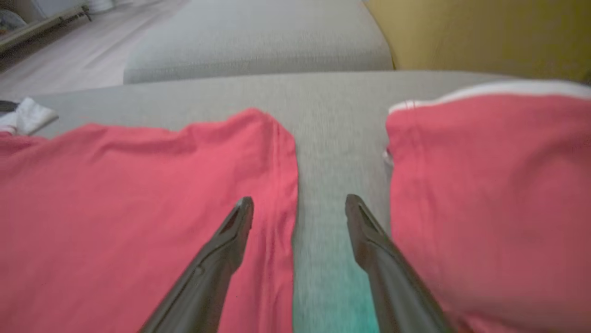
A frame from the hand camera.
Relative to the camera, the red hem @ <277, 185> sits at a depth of 0.145 m.
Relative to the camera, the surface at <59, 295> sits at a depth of 0.110 m.
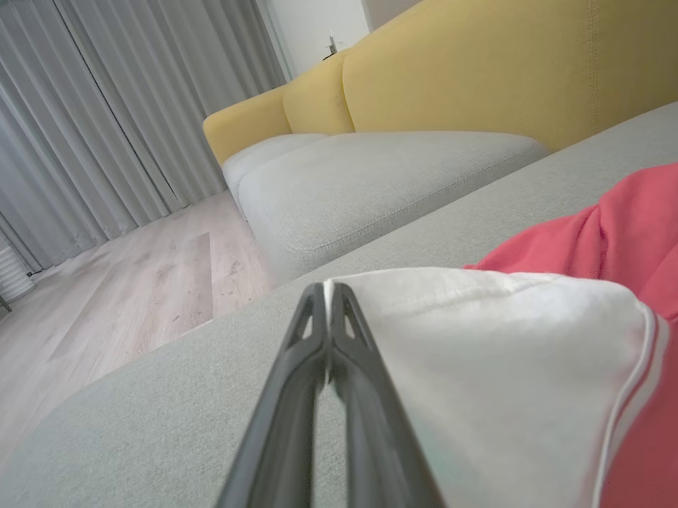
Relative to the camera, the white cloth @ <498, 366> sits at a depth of 0.119 m.
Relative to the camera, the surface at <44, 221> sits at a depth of 3.006 m.
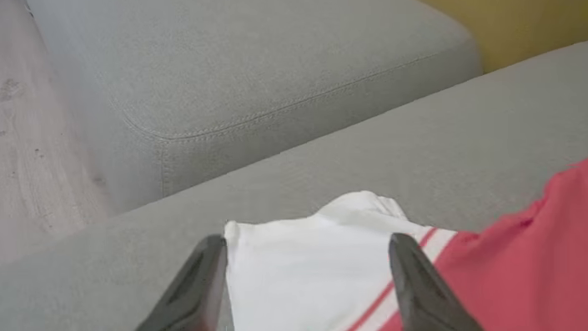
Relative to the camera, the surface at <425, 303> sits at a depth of 0.075 m.
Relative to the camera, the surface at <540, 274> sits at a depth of 0.226 m.
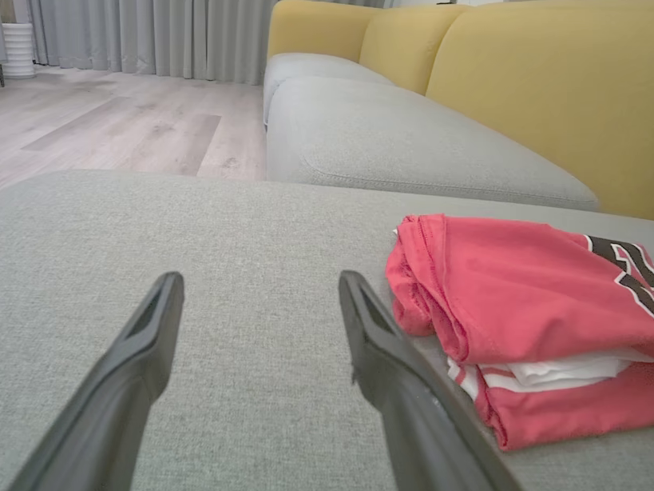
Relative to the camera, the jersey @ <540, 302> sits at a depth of 0.237 m.
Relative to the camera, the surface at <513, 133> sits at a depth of 1.080 m.
